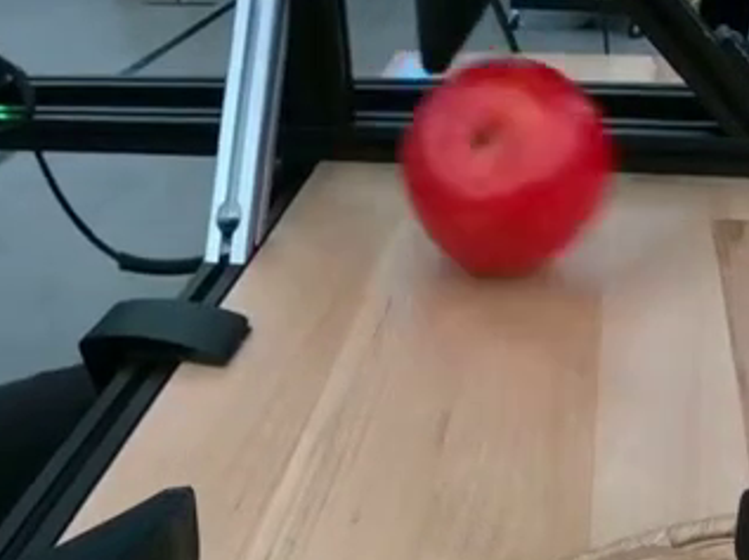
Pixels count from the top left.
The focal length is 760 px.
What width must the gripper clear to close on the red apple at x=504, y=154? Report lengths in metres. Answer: 0.077 metres
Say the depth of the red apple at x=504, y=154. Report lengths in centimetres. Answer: 27.4 centimetres
